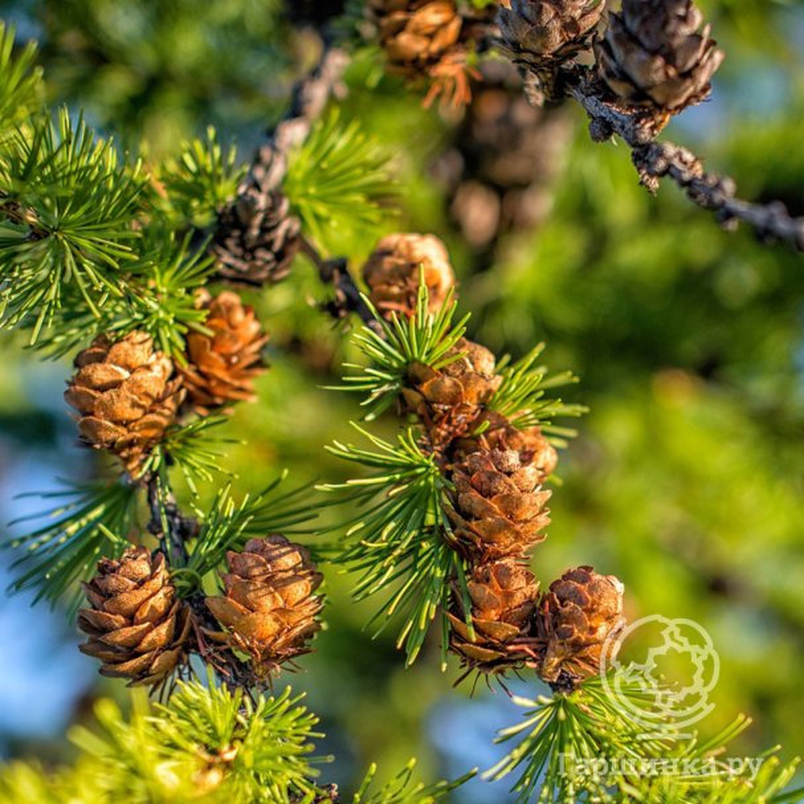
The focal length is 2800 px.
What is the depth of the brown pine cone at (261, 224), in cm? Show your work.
Endpoints: (255, 175), (255, 287)
Real span ≈ 2.3 cm
Span in the image = 287 − 175 = 112 px
Distance from the camera = focal length × real span ÷ span in the image = 2800 × 2.3 ÷ 112 = 57.5 cm
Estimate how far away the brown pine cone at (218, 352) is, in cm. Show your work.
Endpoints: (227, 290), (202, 414)
Real span ≈ 2.5 cm
Span in the image = √((227 − 202)² + (414 − 290)²) = 126 px
Distance from the camera = focal length × real span ÷ span in the image = 2800 × 2.5 ÷ 126 = 55.6 cm
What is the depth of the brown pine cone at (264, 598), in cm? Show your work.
Endpoints: (264, 537), (264, 677)
Real span ≈ 2.6 cm
Span in the image = 677 − 537 = 140 px
Distance from the camera = focal length × real span ÷ span in the image = 2800 × 2.6 ÷ 140 = 52.0 cm
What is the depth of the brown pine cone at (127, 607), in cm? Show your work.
Endpoints: (134, 546), (134, 685)
Real span ≈ 2.5 cm
Span in the image = 685 − 546 = 139 px
Distance from the camera = focal length × real span ÷ span in the image = 2800 × 2.5 ÷ 139 = 50.4 cm
